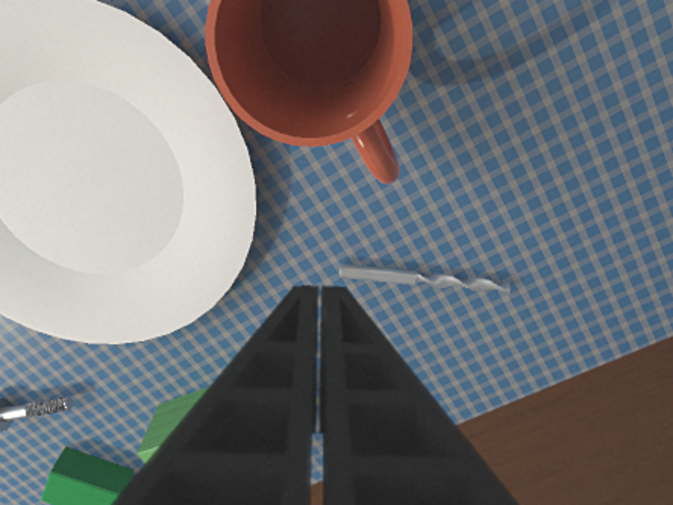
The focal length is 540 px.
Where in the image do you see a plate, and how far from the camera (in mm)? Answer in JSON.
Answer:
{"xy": [82, 169], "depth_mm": 307}

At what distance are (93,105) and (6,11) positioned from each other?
0.057 m

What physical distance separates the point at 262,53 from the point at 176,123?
0.210 feet

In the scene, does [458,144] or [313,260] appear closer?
[458,144]

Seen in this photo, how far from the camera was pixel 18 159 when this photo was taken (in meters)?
0.304

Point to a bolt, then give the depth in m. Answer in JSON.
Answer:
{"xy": [5, 411], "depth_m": 0.376}

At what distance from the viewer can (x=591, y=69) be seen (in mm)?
285

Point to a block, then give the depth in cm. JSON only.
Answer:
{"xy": [85, 483], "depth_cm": 39.3}

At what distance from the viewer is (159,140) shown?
299 millimetres

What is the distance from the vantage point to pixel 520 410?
1.425 metres

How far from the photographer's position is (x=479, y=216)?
32.2cm

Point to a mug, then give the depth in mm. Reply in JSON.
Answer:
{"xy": [313, 49], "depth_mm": 277}

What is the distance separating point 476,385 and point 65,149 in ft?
0.996

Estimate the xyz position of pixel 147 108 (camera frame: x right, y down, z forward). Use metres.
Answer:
(-0.103, -0.078, 0.289)

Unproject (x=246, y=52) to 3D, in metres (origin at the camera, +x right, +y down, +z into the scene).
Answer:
(-0.038, -0.085, 0.226)

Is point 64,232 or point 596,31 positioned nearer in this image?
point 596,31

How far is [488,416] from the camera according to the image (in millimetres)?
1436

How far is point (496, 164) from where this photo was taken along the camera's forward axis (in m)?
0.308

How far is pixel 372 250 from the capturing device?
13.11 inches

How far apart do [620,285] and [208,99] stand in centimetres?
27.2

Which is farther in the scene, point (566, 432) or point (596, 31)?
point (566, 432)
